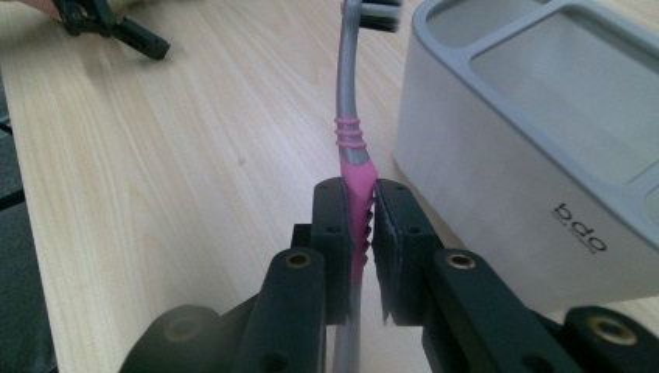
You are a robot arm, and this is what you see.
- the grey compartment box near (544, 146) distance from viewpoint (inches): 5
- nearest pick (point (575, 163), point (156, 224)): point (575, 163)
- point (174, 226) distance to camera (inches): 9
